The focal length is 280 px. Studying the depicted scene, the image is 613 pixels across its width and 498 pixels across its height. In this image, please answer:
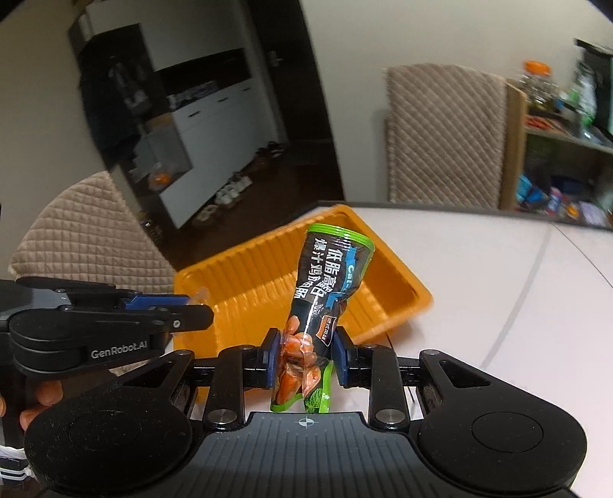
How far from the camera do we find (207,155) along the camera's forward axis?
217.1 cm

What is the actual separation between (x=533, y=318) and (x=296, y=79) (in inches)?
116.79

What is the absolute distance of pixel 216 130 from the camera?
2203 millimetres

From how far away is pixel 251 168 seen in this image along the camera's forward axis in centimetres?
261.6

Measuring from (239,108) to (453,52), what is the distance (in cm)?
212.8

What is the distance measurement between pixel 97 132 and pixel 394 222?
6.894ft

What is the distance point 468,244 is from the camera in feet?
1.273

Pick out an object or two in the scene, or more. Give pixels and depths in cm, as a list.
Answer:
- snack pouch [320,306]: 13.4 cm
- orange tray [398,283]: 30.0 cm

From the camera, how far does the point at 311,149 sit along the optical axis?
283.7 centimetres

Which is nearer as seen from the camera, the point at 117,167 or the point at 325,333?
the point at 325,333

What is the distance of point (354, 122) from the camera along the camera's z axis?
1.188 metres

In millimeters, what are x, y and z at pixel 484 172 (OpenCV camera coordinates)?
(647, -334, 853)

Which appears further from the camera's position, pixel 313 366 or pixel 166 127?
pixel 166 127

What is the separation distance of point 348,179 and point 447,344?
1.277 meters

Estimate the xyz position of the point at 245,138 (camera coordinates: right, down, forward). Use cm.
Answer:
(-59.3, -122.3, 255.9)

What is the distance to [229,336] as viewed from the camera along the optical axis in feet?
1.185

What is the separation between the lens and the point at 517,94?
55.2 cm

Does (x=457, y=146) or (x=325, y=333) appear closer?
(x=325, y=333)
